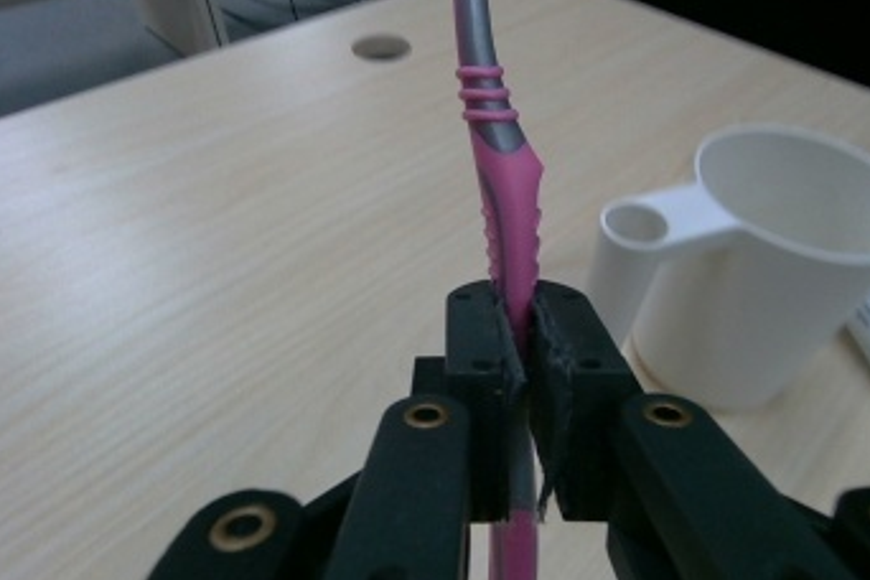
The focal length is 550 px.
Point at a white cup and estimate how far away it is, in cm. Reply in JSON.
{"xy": [774, 255], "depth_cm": 17.2}
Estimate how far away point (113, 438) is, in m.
0.22
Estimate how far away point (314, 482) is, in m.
0.21
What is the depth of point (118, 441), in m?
0.22
